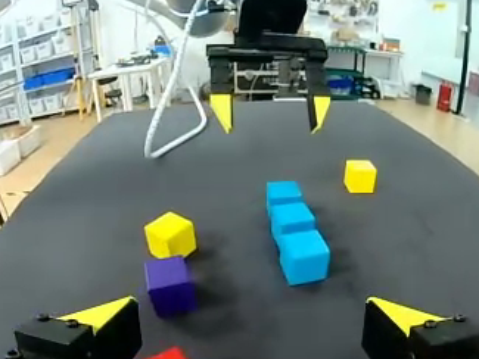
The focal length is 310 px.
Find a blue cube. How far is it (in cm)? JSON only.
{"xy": [304, 249], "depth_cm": 22.8}
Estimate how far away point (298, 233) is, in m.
0.24
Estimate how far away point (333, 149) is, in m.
0.48
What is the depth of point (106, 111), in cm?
365.1
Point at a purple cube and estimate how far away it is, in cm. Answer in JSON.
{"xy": [170, 286], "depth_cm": 19.2}
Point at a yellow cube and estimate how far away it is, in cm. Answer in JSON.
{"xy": [170, 234], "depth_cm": 24.1}
